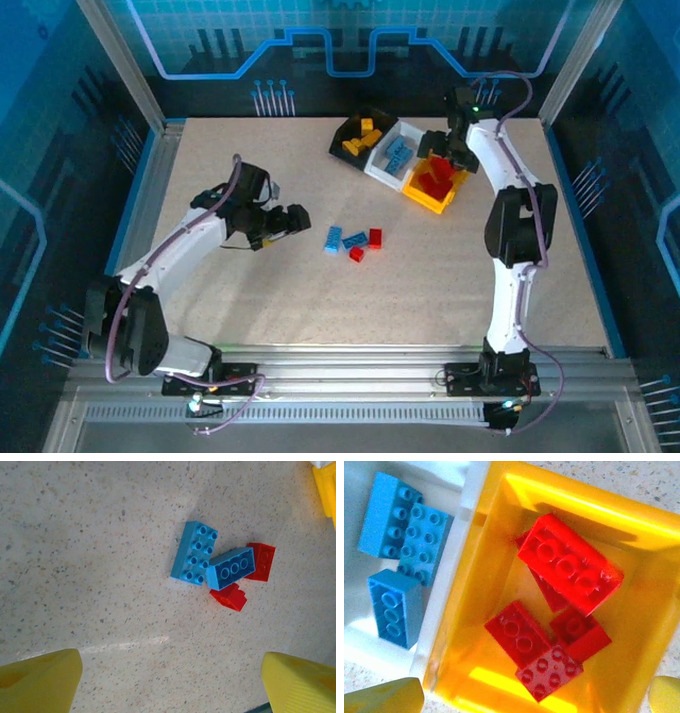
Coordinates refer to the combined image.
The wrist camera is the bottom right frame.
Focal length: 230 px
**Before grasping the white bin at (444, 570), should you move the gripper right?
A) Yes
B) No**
B) No

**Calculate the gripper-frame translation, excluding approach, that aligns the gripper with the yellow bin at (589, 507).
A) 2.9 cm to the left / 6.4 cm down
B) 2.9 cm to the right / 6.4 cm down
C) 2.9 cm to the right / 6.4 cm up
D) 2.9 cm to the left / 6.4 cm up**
C) 2.9 cm to the right / 6.4 cm up

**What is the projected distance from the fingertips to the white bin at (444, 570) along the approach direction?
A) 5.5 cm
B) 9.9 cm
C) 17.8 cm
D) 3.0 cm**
A) 5.5 cm

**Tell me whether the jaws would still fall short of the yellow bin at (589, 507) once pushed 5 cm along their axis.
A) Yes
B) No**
A) Yes

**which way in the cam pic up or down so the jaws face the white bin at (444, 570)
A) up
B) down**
A) up

